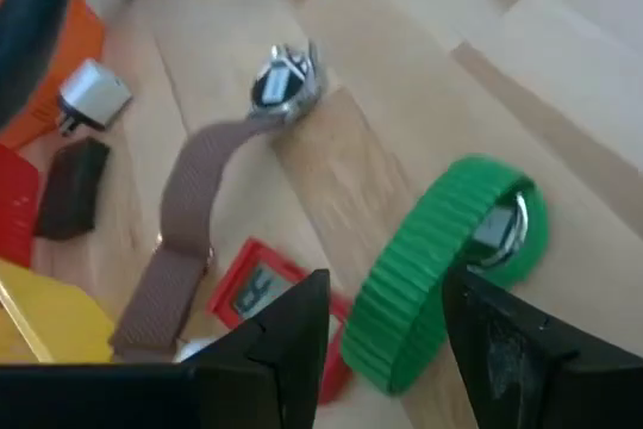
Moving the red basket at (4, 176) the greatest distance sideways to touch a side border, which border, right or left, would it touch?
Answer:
Right.
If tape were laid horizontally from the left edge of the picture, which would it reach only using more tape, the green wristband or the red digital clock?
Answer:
The green wristband.
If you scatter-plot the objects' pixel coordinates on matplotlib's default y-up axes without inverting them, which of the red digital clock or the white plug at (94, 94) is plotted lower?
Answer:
The white plug.
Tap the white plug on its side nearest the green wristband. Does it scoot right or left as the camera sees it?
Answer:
Left.
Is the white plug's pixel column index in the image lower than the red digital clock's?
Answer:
Yes.
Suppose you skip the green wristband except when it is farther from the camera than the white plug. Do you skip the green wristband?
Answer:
Yes.
